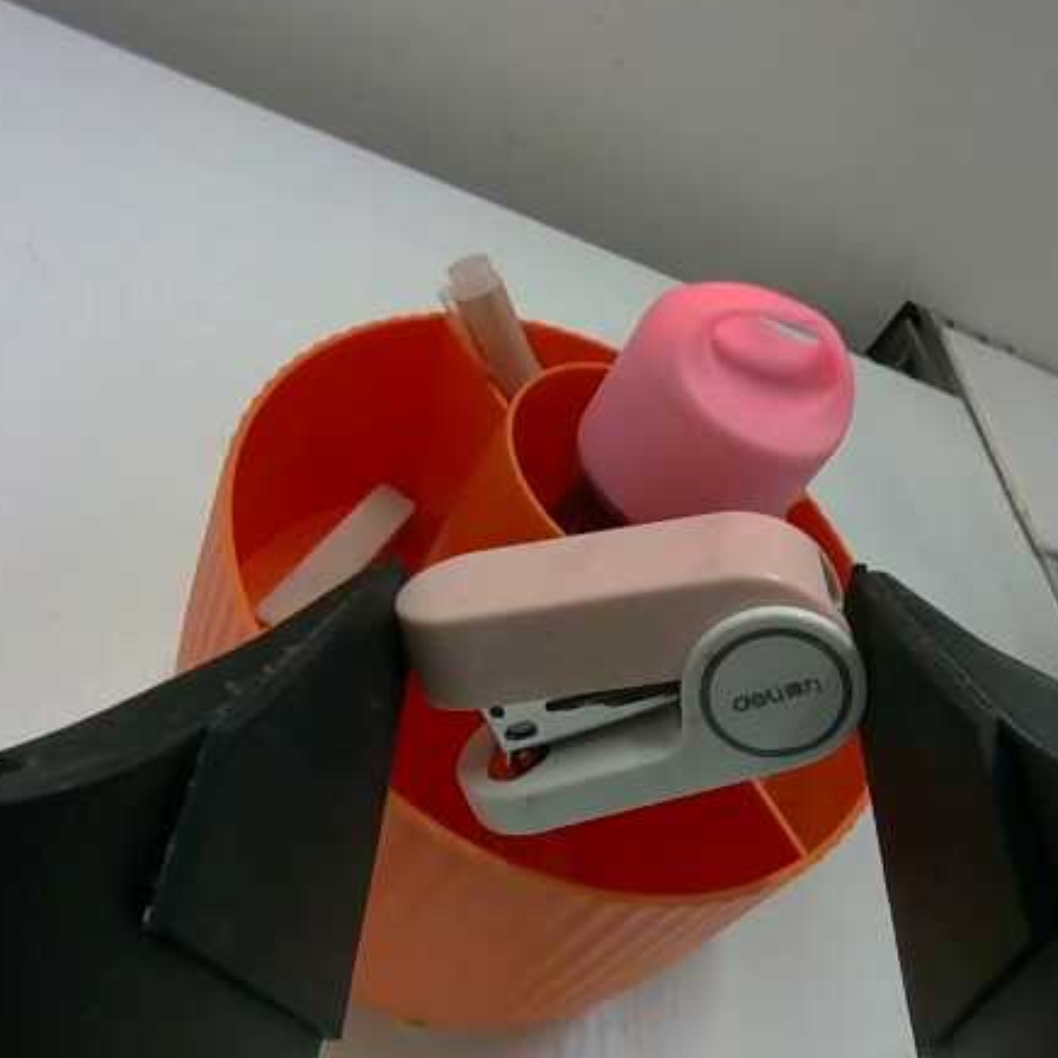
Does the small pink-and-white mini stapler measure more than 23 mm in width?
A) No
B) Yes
B
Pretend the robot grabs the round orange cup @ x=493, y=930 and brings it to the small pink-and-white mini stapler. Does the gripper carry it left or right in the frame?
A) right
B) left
A
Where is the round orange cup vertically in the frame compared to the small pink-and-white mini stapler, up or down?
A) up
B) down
B
